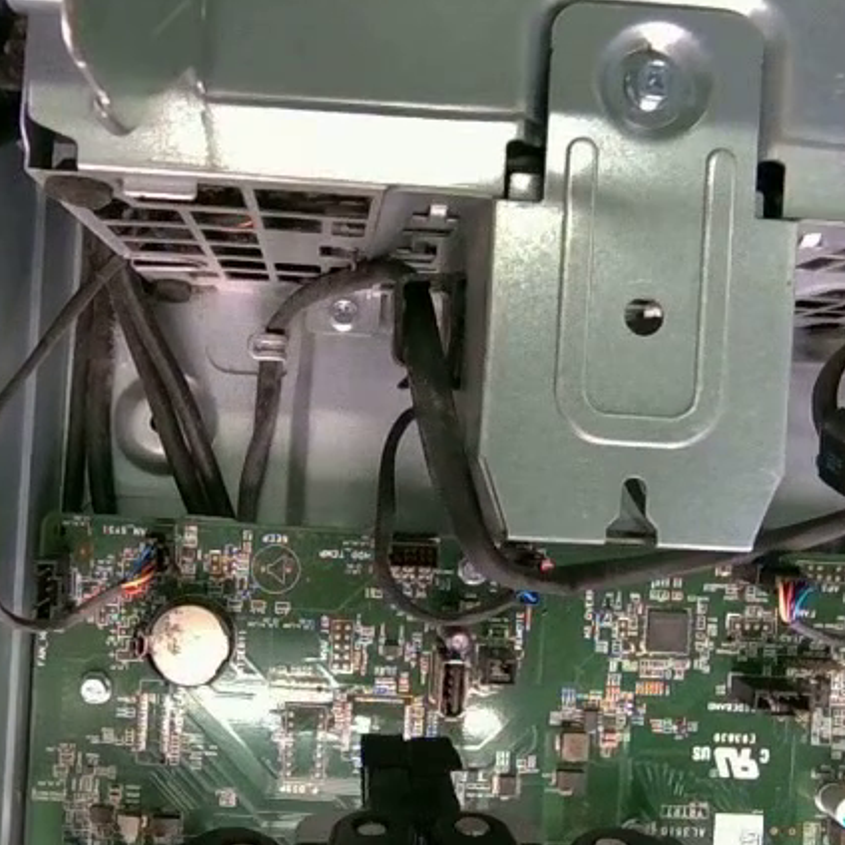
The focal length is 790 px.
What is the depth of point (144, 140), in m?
0.121
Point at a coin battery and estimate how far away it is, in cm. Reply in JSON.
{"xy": [188, 640], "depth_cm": 19.4}
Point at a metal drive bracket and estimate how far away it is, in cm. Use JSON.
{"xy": [630, 303], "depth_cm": 12.2}
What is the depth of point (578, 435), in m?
0.121
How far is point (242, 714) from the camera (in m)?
0.201
